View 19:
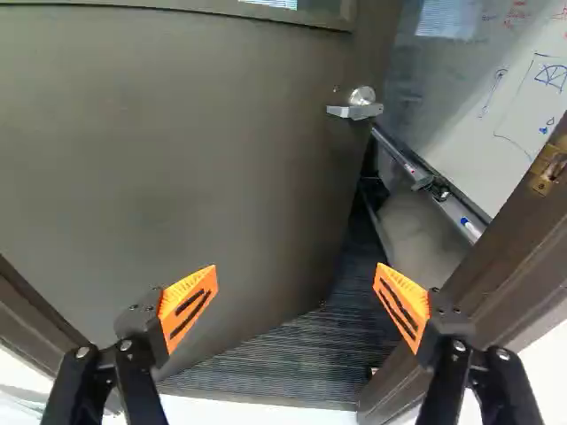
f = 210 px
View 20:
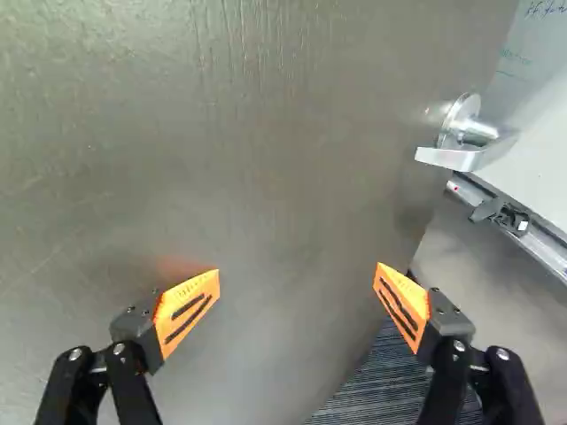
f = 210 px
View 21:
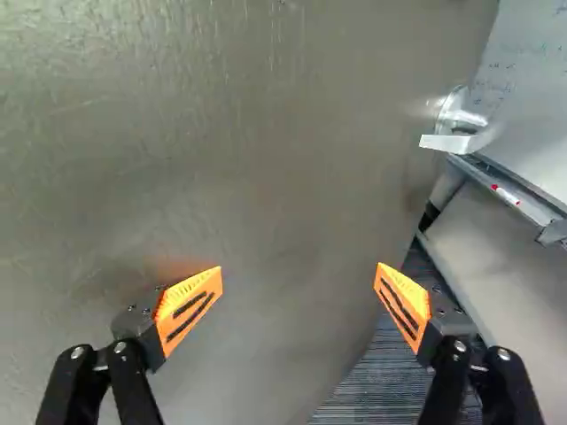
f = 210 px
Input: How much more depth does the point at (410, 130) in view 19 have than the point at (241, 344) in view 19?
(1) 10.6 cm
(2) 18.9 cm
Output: (2) 18.9 cm
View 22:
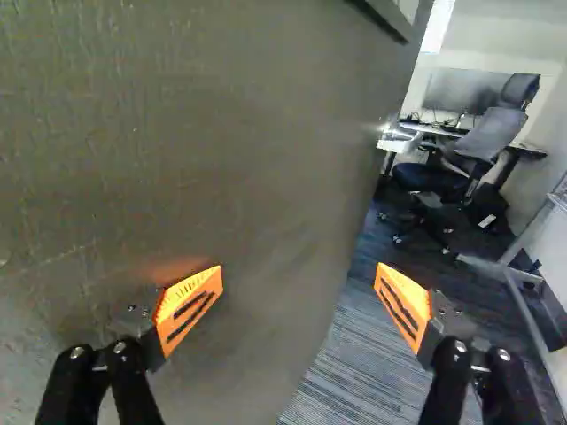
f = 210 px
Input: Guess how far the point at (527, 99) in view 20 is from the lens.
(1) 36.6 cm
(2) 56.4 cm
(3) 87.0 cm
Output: (2) 56.4 cm
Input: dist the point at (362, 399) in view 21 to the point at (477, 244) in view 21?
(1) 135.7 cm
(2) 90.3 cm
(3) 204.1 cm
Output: (2) 90.3 cm
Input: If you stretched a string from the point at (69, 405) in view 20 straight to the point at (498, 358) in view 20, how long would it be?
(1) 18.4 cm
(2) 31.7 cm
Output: (1) 18.4 cm
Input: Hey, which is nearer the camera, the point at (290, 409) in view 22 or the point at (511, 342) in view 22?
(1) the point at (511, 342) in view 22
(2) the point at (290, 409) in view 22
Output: (2) the point at (290, 409) in view 22
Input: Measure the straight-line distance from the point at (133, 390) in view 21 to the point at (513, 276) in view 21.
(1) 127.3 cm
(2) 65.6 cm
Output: (1) 127.3 cm
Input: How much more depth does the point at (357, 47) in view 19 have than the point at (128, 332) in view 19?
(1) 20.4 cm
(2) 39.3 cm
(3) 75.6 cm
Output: (2) 39.3 cm
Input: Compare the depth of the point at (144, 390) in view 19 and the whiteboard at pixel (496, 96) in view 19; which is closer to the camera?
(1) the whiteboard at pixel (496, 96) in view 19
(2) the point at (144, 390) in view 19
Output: (2) the point at (144, 390) in view 19
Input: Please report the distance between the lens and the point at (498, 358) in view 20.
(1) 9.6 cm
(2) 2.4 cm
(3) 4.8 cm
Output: (1) 9.6 cm
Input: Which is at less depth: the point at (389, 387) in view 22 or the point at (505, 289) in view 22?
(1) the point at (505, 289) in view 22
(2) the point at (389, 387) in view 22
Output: (2) the point at (389, 387) in view 22
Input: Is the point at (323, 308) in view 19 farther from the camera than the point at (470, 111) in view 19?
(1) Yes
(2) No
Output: (1) Yes
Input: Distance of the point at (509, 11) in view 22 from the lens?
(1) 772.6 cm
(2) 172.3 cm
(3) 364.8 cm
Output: (2) 172.3 cm
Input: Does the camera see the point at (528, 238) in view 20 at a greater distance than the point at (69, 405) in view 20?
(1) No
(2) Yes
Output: (2) Yes
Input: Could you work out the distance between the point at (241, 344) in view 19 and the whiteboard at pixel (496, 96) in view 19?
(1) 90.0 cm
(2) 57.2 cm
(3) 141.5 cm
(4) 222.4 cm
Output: (3) 141.5 cm
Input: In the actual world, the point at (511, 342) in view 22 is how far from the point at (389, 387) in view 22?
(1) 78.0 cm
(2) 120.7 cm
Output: (1) 78.0 cm
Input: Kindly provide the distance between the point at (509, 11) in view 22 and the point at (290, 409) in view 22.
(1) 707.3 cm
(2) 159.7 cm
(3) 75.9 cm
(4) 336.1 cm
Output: (4) 336.1 cm
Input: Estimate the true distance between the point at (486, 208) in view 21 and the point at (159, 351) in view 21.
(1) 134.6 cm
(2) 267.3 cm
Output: (1) 134.6 cm
